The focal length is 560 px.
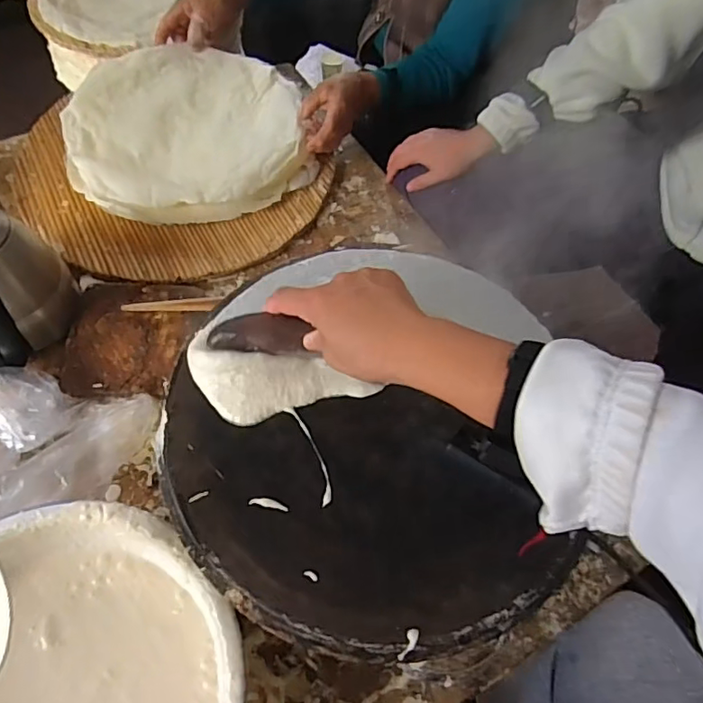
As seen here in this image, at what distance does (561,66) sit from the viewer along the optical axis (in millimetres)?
693

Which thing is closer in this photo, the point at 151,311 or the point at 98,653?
the point at 98,653

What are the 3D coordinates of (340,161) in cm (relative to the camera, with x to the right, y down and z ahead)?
(-1.7, -29.0, 84.9)

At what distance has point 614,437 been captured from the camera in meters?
0.293

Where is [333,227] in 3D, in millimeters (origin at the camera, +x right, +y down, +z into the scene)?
(-26, -175, 783)

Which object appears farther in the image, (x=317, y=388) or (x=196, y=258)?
(x=196, y=258)

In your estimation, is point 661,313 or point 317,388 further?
point 661,313

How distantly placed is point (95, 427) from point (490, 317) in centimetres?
41.0

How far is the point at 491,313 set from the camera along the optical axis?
0.532m

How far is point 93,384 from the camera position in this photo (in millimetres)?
618

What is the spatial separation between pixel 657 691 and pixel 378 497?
29.3 cm

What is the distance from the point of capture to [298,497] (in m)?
0.438

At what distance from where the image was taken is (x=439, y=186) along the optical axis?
30.86 inches

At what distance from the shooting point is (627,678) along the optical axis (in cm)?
48.5

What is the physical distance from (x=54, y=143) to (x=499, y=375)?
77.7 centimetres

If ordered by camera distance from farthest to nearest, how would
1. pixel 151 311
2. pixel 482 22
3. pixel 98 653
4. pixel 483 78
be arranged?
pixel 483 78 > pixel 482 22 > pixel 151 311 > pixel 98 653

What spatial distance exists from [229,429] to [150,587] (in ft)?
0.542

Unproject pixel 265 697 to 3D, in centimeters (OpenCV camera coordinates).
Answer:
(-7.5, 30.2, 48.5)

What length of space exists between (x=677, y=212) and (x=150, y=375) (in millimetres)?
665

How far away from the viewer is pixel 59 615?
47.6 centimetres

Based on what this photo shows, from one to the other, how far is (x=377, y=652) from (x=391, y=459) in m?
0.139

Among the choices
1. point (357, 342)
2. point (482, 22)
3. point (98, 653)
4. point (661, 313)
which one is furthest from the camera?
point (482, 22)

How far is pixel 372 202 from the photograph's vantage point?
81.3 centimetres
